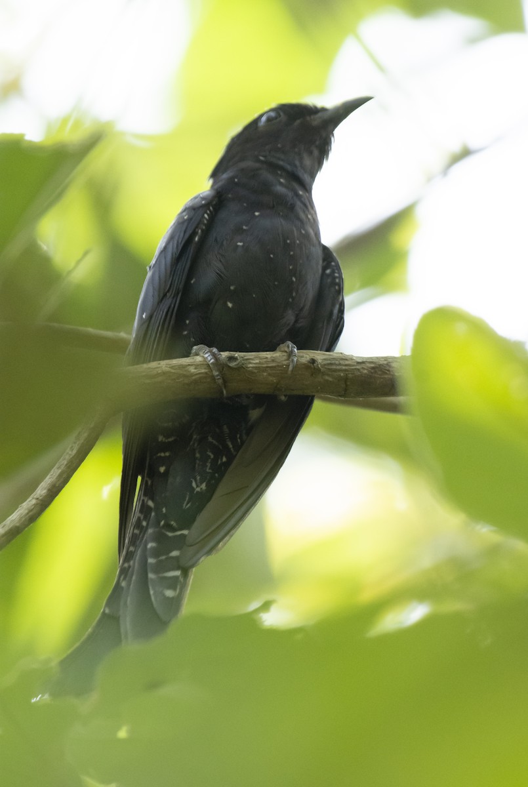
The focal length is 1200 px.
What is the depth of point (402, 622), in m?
0.193
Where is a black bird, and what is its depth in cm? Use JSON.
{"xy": [220, 306], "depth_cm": 43.5}
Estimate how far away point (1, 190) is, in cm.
23.4
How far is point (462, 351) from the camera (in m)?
0.196
